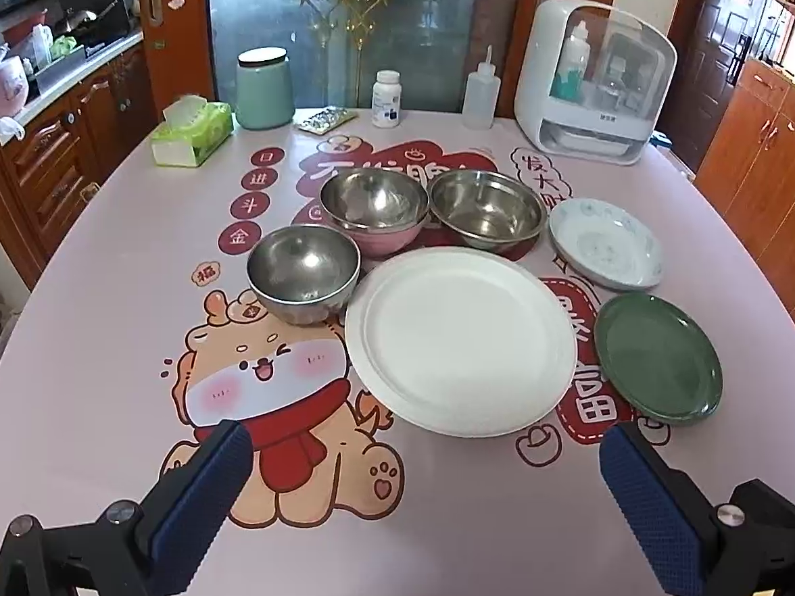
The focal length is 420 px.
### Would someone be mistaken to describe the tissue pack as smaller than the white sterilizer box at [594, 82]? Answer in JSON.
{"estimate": "no"}

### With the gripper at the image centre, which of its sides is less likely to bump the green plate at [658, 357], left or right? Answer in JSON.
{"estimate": "left"}

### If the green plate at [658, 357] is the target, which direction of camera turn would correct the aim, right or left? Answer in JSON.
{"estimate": "right"}

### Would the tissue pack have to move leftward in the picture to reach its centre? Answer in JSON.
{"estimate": "no"}

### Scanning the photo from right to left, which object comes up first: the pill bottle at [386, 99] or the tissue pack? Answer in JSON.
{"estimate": "the pill bottle"}

